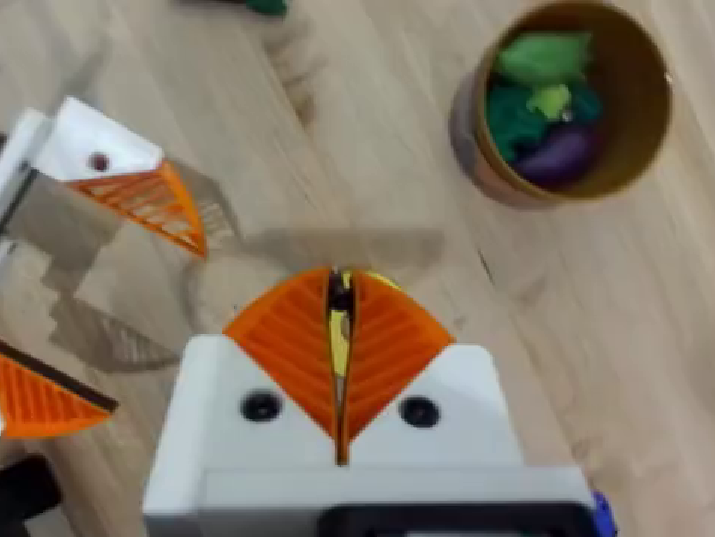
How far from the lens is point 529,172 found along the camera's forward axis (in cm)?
45.2

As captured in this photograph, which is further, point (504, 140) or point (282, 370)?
point (504, 140)

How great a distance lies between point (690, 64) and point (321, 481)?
55.9 cm

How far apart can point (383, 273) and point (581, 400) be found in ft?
0.728

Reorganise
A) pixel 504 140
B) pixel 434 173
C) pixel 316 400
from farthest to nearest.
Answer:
1. pixel 434 173
2. pixel 504 140
3. pixel 316 400

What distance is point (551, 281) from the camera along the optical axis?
505 millimetres

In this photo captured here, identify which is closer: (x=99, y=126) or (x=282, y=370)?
(x=282, y=370)

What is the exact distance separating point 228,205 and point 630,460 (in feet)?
1.445

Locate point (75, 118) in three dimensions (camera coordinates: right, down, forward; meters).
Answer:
(-0.138, -0.073, 0.257)

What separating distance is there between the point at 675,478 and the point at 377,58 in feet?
1.577

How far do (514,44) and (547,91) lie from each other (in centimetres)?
5.6

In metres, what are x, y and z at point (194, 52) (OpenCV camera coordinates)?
(-0.135, -0.178, 0.439)

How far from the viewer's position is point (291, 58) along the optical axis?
453 mm

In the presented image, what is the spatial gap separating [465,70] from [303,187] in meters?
0.175

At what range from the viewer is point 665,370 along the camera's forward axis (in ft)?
1.744

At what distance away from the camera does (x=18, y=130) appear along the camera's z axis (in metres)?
0.239

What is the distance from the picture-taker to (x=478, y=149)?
406 mm

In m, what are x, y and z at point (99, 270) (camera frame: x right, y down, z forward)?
(-0.213, 0.002, 0.437)

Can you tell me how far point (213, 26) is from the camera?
0.441 metres

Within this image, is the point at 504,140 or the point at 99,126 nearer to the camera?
the point at 99,126

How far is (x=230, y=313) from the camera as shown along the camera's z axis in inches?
17.97

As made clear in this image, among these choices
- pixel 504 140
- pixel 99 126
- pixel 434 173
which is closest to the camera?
pixel 99 126

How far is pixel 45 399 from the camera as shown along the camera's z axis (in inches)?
10.72
